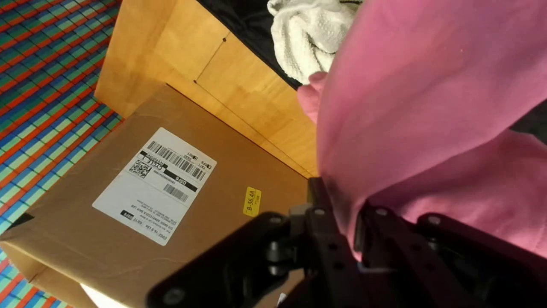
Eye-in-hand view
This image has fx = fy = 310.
Query: Which one is closer to the lens, the surface at column 188, row 66 or the surface at column 0, row 34, in this image? Use a full sentence.
Result: Checking the surface at column 188, row 66 against the surface at column 0, row 34, the one with less depth is the surface at column 188, row 66.
Query: Which one is closer to the lens, the surface at column 417, row 194 or the surface at column 118, row 39, in this image? Use a full sentence.
Result: Checking the surface at column 417, row 194 against the surface at column 118, row 39, the one with less depth is the surface at column 417, row 194.
Query: Which one is closer to the lens, the surface at column 178, row 90 or the surface at column 11, row 152, in this image? Use a full sentence.
Result: Checking the surface at column 178, row 90 against the surface at column 11, row 152, the one with less depth is the surface at column 178, row 90.
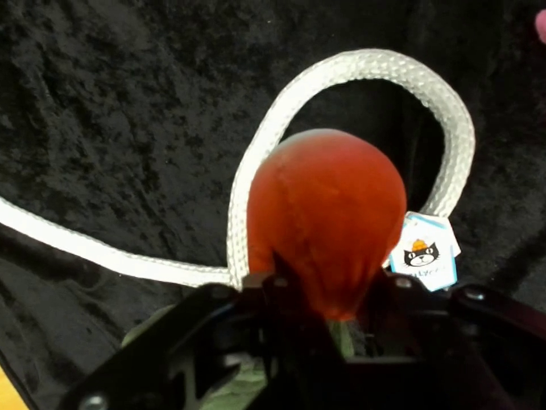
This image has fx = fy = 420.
Query: Which one is closer to the lens, the surface at column 61, row 107 or the surface at column 11, row 388, in this image? Use a full sentence.
Result: Checking the surface at column 61, row 107 against the surface at column 11, row 388, the one with less depth is the surface at column 61, row 107.
Query: Which one is closer to the lens, the surface at column 486, row 62 or the surface at column 108, row 233, in this image? Use a full sentence.
Result: Checking the surface at column 486, row 62 against the surface at column 108, row 233, the one with less depth is the surface at column 486, row 62.
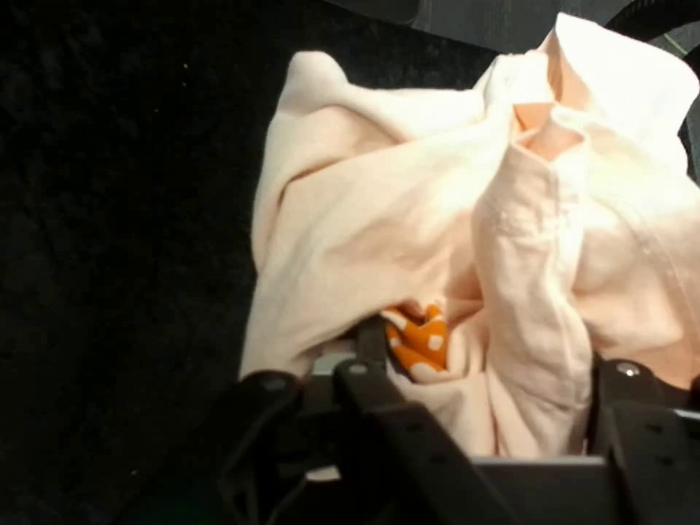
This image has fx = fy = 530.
Query: Which one is closer to the lens, the surface at column 186, row 323 or the surface at column 642, row 456, in this image? Use a full sentence.
Result: Checking the surface at column 186, row 323 against the surface at column 642, row 456, the one with less depth is the surface at column 642, row 456.
Query: Which one is closer to the lens, the surface at column 609, row 230 or the surface at column 450, row 73, in this image? Use a full sentence.
Result: Checking the surface at column 609, row 230 against the surface at column 450, row 73, the one with less depth is the surface at column 609, row 230.
